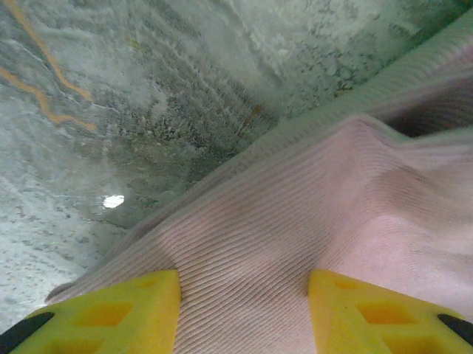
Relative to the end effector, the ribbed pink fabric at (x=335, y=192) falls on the right.
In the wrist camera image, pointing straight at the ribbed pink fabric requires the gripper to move up.
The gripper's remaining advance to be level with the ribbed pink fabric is 0.5 in.
